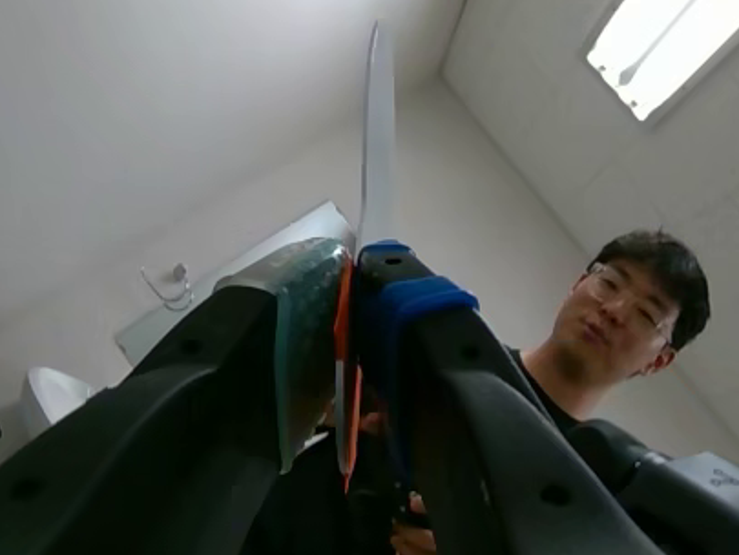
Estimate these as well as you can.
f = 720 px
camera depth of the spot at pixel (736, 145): 1.83 m
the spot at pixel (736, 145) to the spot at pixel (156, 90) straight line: 1.53 m
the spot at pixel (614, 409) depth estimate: 2.65 m
